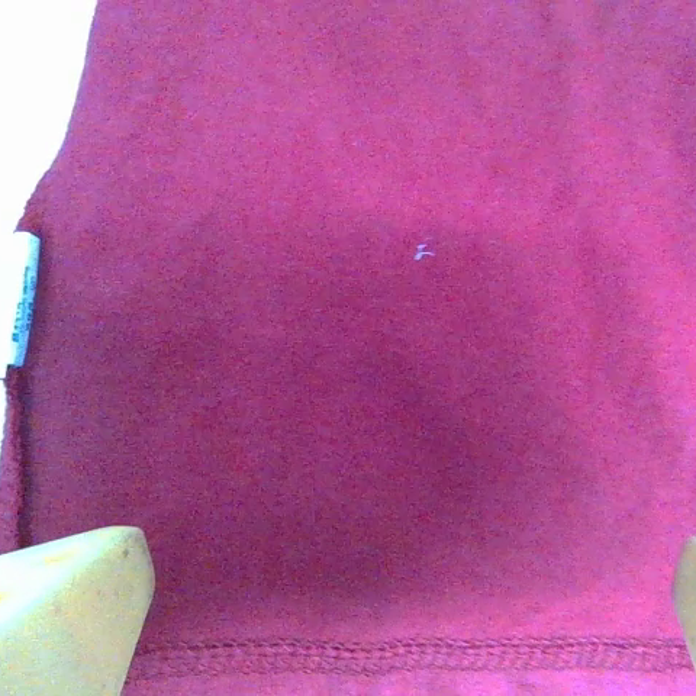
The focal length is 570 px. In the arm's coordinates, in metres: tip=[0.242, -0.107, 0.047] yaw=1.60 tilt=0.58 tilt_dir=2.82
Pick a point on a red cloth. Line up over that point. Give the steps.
Red cloth: at (411, 467)
Where the gripper would land: (381, 519)
Gap right in the image ≈ 0.006 m
Gap up in the image ≈ 0.011 m
Image right, in the arm's axes = (cos(yaw), sin(yaw)) = (cos(1.60), sin(1.60)) = (-0.029, 1.000)
Image up, in the arm's axes = (-sin(yaw), cos(yaw)) = (-1.000, -0.029)
Move = gap right × image right + gap up × image up = 0.006 × (-0.029, 1.000) + 0.011 × (-1.000, -0.029) = (-0.011, 0.006) m
Goal = tip + move = (0.242, -0.107) + (-0.011, 0.006) = (0.231, -0.101) m
Length of the move = √((-0.011)² + 0.006²) = 0.013 m
Lined up already (within 0.02 m)? 0.013 < 0.02, so yes
